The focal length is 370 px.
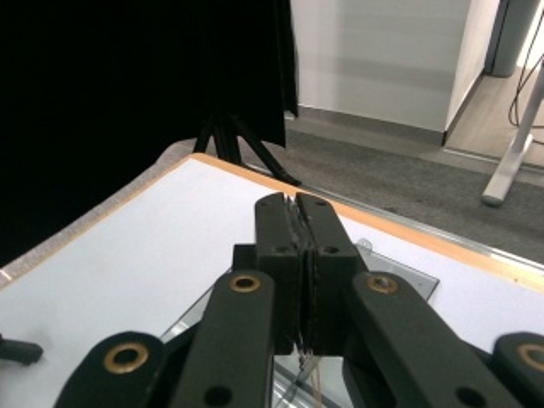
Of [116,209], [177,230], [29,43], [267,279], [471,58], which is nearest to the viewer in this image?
[267,279]

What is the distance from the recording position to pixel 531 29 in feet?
6.836

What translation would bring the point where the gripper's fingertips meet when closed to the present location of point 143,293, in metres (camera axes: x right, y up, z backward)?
(-0.162, -0.100, -0.331)

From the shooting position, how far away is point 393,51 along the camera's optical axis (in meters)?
1.636

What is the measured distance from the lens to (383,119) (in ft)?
6.119

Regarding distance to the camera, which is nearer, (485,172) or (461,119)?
(485,172)

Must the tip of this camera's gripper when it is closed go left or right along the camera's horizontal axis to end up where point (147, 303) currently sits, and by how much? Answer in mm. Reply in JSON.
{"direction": "left", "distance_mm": 153}

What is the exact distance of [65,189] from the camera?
1.241m

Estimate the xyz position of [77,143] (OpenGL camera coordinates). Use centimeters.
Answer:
(-65.0, 20.2, -120.5)

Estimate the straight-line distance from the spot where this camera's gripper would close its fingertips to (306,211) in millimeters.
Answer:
15

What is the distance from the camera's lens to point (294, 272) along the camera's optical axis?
0.265 ft

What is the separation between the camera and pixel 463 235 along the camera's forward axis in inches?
53.06

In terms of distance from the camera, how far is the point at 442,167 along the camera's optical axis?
65.05 inches

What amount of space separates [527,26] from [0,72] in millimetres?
2493

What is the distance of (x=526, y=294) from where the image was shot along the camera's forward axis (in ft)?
1.289

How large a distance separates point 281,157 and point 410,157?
1.979 ft

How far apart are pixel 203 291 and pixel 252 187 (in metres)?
0.202

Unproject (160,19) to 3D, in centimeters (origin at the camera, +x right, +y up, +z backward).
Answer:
(-39.2, 64.8, -127.8)

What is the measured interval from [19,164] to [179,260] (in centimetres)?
89.7

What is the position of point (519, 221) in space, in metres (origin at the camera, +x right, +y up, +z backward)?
(0.900, -0.065, -1.369)

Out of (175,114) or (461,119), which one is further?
(461,119)

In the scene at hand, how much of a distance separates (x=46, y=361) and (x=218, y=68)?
129.5 cm

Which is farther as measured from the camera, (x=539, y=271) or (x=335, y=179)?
(x=335, y=179)

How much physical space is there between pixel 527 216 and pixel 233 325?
1628mm

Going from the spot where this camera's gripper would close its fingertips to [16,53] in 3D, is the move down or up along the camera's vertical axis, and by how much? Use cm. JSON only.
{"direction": "up", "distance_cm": 41.7}

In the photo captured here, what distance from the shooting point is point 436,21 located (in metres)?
1.473

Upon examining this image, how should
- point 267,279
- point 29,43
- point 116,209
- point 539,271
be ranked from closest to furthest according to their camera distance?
point 267,279 < point 116,209 < point 29,43 < point 539,271
